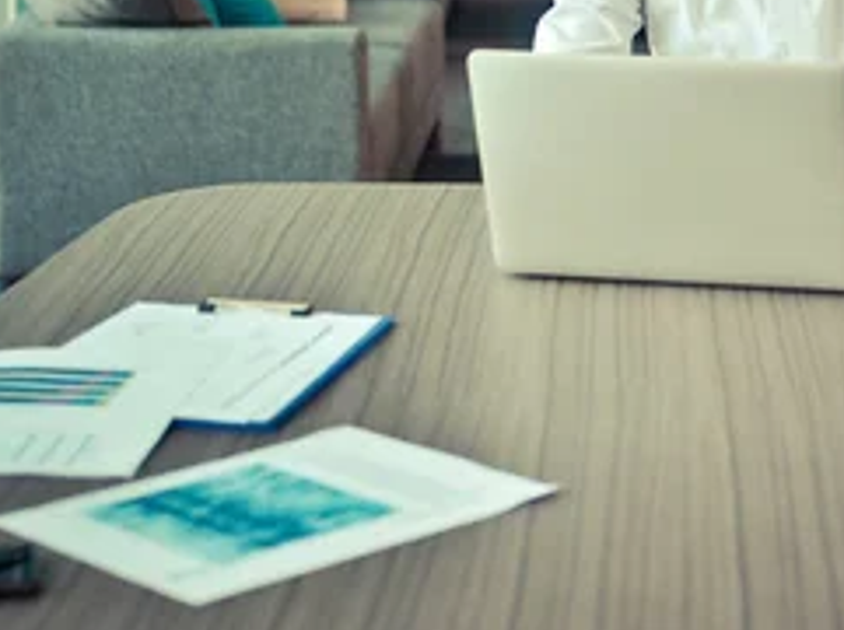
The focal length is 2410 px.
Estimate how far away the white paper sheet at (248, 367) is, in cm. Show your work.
Opposite edges: (64, 345), (348, 368)
True span across the line of sight ≈ 22.3 cm
Span in the image = sqrt((348 - 64)^2 + (368 - 345)^2) = 285 px
Distance from the camera = focal length * true span / span in the image = 2410 * 22.3 / 285 = 188.6 cm
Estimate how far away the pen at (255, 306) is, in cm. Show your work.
Opposite edges: (198, 303), (313, 309)
True span across the line of sight ≈ 9.7 cm
Span in the image = sqrt((313 - 198)^2 + (309 - 303)^2) = 115 px
Distance from the camera = focal length * true span / span in the image = 2410 * 9.7 / 115 = 203.3 cm
